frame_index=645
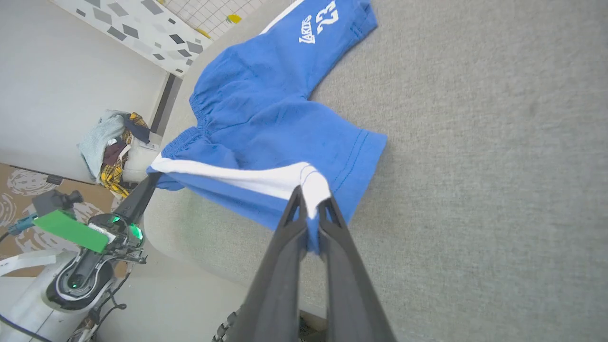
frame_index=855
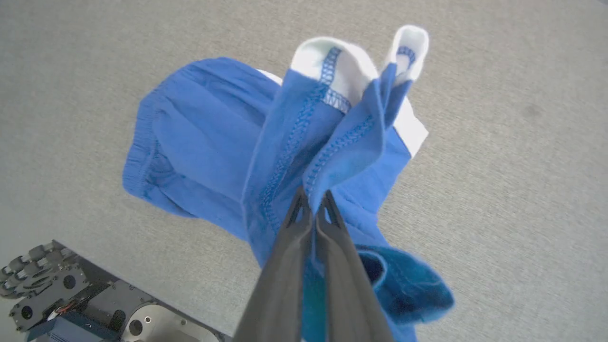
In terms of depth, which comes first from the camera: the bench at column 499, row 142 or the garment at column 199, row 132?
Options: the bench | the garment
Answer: the garment
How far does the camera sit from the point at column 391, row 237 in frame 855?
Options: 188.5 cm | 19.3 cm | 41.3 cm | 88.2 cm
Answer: 19.3 cm
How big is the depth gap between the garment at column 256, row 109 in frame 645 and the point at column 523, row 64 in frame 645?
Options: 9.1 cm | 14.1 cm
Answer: 14.1 cm
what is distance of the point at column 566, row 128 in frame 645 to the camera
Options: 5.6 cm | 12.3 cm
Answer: 12.3 cm
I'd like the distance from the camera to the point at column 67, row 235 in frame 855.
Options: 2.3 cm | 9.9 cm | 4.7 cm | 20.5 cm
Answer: 20.5 cm
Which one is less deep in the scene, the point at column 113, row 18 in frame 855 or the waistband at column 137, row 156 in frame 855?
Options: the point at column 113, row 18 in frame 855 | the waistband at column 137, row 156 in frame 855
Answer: the waistband at column 137, row 156 in frame 855
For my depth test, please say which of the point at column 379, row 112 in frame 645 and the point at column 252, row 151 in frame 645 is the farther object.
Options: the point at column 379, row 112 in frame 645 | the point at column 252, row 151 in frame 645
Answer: the point at column 252, row 151 in frame 645
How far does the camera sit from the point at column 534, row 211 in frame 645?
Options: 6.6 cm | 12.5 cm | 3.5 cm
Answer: 12.5 cm
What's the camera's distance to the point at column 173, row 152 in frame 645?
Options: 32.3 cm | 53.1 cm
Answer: 32.3 cm
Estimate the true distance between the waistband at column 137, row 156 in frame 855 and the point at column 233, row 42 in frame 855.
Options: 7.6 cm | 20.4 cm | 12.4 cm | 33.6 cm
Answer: 12.4 cm
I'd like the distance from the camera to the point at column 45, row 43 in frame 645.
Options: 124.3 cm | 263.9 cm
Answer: 124.3 cm
